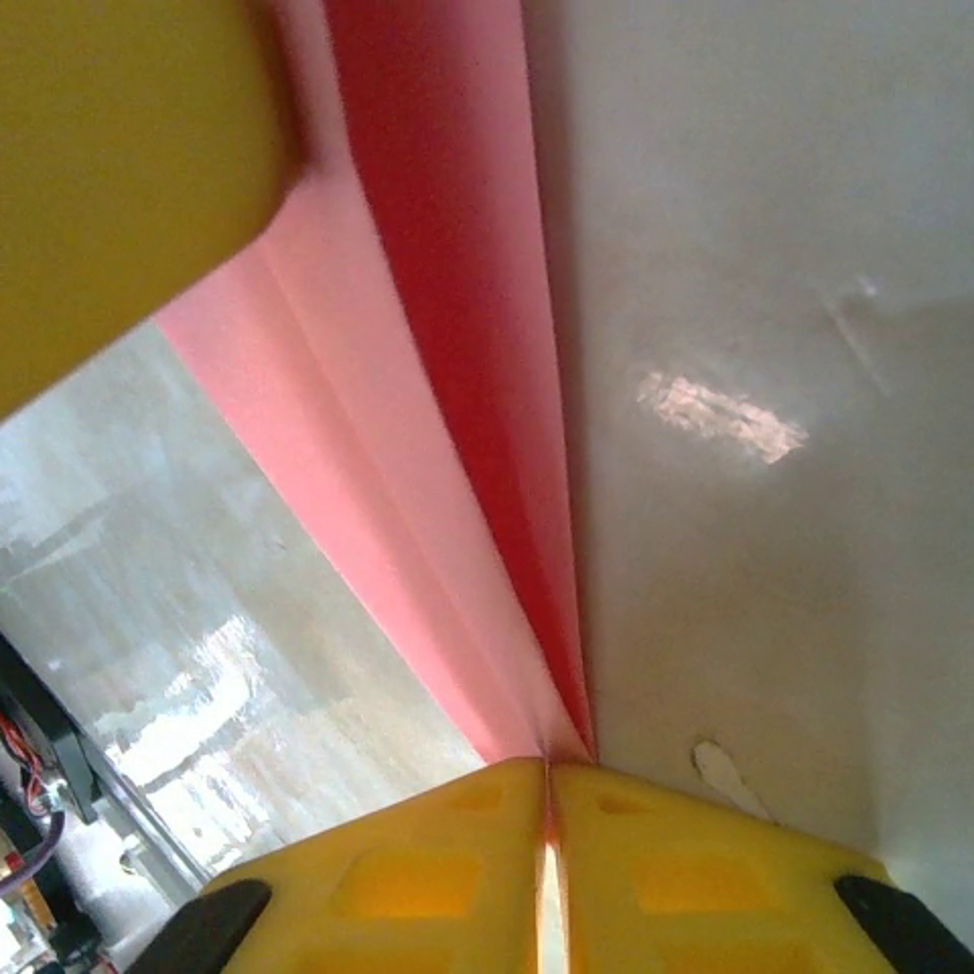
the pink sheet at (297, 335) horizontal offset from tool tip: 0.027 metres left
Up/down to aim the fingers at the pink sheet at (297, 335) (camera frame): Up
forward gap from the jaw tips along the approach axis to the pink sheet at (297, 335): 0.012 metres
